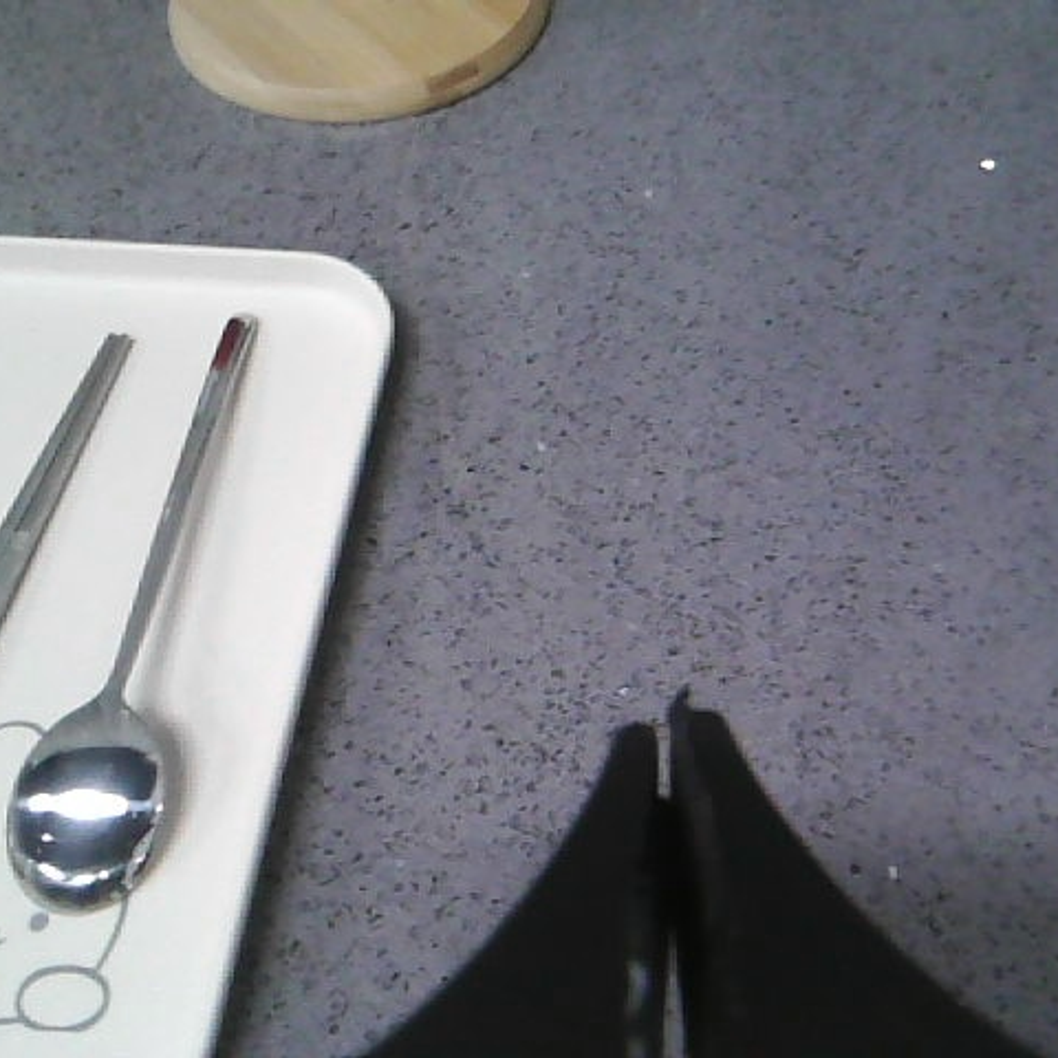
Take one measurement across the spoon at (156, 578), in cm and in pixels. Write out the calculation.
Actual size: about 18.2 cm
Edges: (55, 908), (237, 316)
Apparent size = sqrt((237 - 55)^2 + (908 - 316)^2) = 619 px
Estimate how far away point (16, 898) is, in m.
0.259
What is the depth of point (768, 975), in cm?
6.9
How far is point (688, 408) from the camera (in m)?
0.343
